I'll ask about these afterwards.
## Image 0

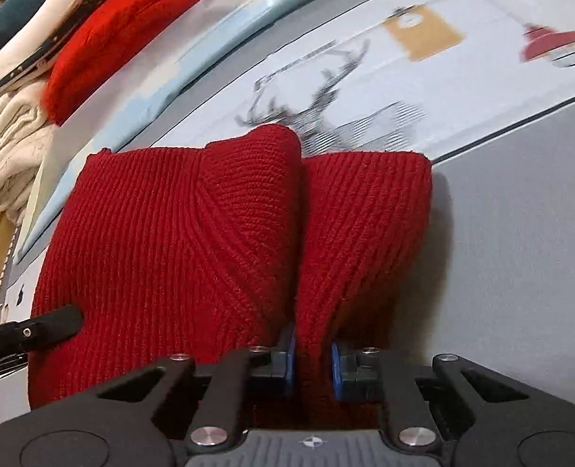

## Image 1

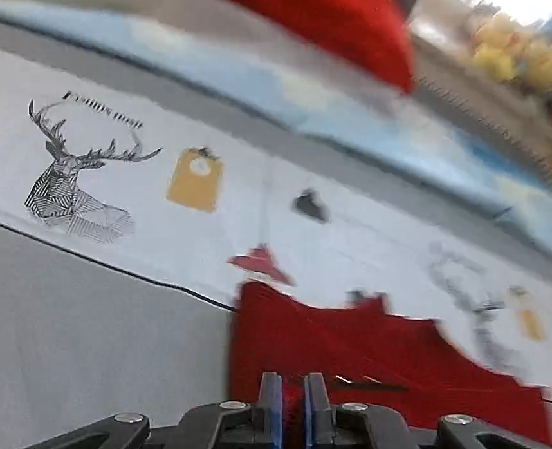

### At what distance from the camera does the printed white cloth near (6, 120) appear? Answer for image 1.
52.7 centimetres

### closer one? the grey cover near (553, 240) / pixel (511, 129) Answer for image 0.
The grey cover near (553, 240)

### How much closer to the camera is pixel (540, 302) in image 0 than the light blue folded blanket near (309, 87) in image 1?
77.1 centimetres

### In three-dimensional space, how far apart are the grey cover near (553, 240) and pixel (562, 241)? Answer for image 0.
0.6 centimetres

